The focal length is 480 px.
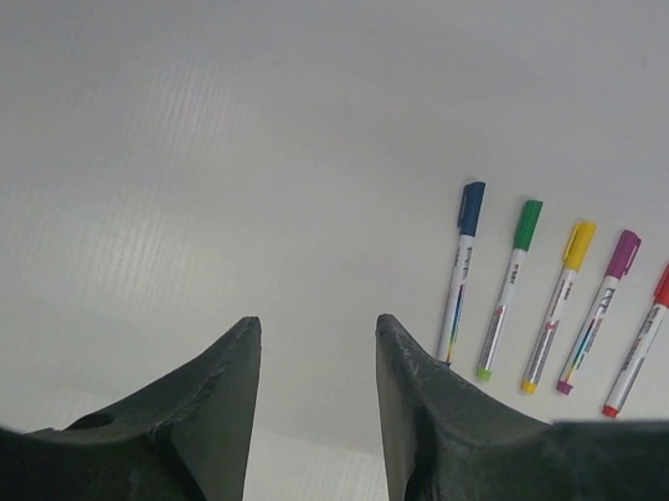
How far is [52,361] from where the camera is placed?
30.0cm

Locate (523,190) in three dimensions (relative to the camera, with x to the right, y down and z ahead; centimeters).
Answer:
(14.6, -4.7, 36.9)

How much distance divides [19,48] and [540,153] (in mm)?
371

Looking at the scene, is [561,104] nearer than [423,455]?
No

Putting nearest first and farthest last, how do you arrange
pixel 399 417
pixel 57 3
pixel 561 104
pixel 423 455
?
1. pixel 423 455
2. pixel 399 417
3. pixel 57 3
4. pixel 561 104

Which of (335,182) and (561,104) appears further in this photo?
(561,104)

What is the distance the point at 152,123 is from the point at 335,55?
13.6 centimetres

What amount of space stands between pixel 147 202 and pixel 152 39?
0.110 metres

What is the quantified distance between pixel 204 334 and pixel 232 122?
14.3 centimetres

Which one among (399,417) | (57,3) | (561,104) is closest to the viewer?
(399,417)

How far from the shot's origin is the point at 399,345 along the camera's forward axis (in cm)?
11.5

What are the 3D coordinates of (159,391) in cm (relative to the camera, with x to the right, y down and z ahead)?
(-3.2, 2.6, 9.0)

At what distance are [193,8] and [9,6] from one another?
112 mm

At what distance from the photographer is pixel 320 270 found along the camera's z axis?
335 mm

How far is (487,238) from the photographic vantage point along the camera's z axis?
1.184 feet

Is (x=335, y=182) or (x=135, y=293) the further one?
(x=335, y=182)

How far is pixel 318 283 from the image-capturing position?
1.097ft

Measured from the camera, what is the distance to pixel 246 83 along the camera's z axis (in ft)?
1.085

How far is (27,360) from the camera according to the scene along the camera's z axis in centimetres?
29.7

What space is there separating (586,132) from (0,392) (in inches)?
17.89

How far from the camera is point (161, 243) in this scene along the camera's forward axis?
315 millimetres

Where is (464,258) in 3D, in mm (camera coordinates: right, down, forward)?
(96, 6, 354)

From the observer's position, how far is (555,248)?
1.222 ft
